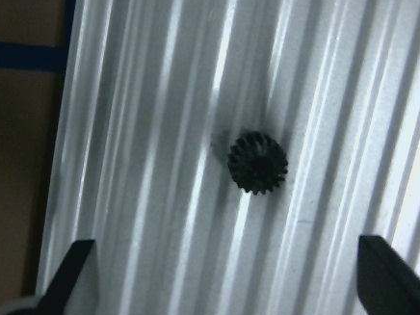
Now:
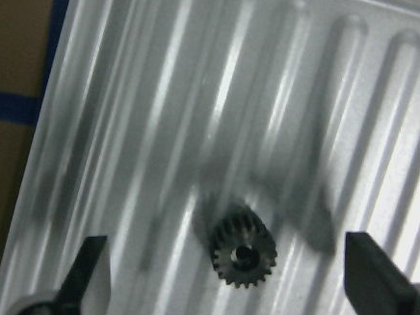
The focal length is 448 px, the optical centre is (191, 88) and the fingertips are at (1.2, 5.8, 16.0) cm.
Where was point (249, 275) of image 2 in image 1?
[265, 182]
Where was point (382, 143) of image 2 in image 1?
[375, 58]
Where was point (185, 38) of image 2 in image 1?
out of view
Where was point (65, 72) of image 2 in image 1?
[86, 20]
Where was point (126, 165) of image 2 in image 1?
[148, 98]
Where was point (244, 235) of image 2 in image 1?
[258, 148]
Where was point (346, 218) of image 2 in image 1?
[348, 128]
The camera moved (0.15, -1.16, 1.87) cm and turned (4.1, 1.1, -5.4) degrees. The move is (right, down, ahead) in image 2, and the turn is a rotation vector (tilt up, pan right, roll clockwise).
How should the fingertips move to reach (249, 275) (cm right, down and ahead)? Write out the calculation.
Same point in image 1: (265, 182)
Lens distortion: small
Corrected for the turn = (265, 182) rotated by (-4.1, -1.1, 5.4) degrees = (247, 222)
Shift in y = 222 − 275 = -53 px
Pixels from centre = 222 − 88 = 134 px
Depth = (focal length × move down − pixels from centre × move ahead) / shift = (448 × (-1.16) − 134 × 1.87) / (-53) = (-519.68 − 250.58) / (-53) = -770.26 / (-53) = 14.5 cm
Right of the camera = (x − centre x) × depth / focal length = (249 − 191) × 14.5 / 448 = 1.9 cm
Down from the camera = (y − centre y) × depth / focal length = (275 − 88) × 14.5 / 448 = 6.1 cm
From the fingertips = (right, down, depth) − fingertips = (1.9, 6.1, 14.5) − (1.2, 5.8, 16.0) = (0.7, 0.3, -1.5) cm
Between the fingers? yes
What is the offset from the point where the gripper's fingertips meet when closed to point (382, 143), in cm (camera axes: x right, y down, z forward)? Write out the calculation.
Same point in image 1: (375, 58)
Lens distortion: small
Corrected for the turn = (375, 58) rotated by (-4.1, -1.1, 5.4) degrees = (365, 107)
Shift in y = 107 − 143 = -36 px
Pixels from centre = 107 − 88 = 19 px
Depth = (focal length × move down − pixels from centre × move ahead) / shift = (448 × (-1.16) − 19 × 1.87) / (-36) = (-519.68 − 35.53) / (-36) = -555.21 / (-36) = 15.4 cm
Right of the camera = (x − centre x) × depth / focal length = (382 − 191) × 15.4 / 448 = 6.6 cm
Down from the camera = (y − centre y) × depth / focal length = (143 − 88) × 15.4 / 448 = 1.9 cm
From the fingertips = (right, down, depth) − fingertips = (6.6, 1.9, 15.4) − (1.2, 5.8, 16.0) = (5.4, -3.9, -0.6) cm
Between the fingers? no
